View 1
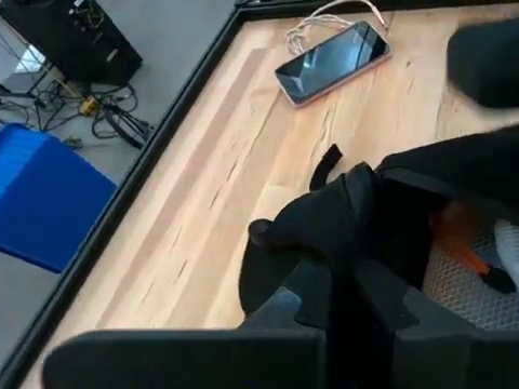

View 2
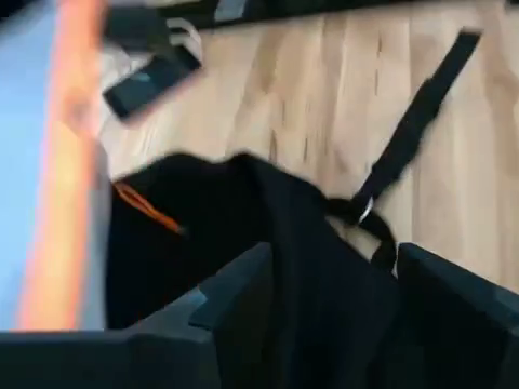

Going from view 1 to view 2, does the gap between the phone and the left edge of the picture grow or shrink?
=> shrink
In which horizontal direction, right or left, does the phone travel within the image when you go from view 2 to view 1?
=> right
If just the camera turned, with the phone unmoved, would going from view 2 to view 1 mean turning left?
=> yes
